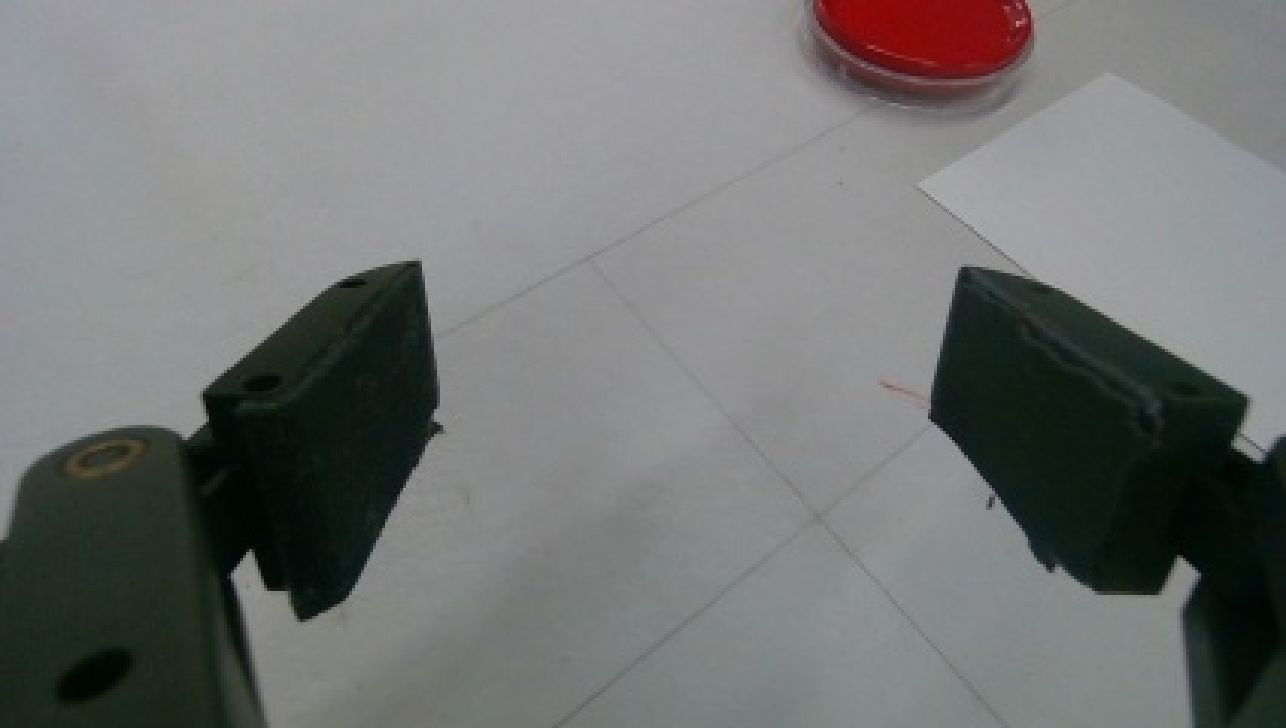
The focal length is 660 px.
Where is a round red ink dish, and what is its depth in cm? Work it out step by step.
Location: (926, 53)
Edges: (817, 54), (1026, 54)
Apparent size = 1026 - 817 = 209 px
Actual size ≈ 6.9 cm
Depth = focal length · actual size / apparent size = 660 · 6.9 / 209 = 21.8 cm
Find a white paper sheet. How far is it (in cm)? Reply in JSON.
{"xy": [1108, 192], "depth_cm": 20.5}
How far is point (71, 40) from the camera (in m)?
0.230
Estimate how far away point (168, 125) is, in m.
0.208
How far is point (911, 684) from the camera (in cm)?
12.9
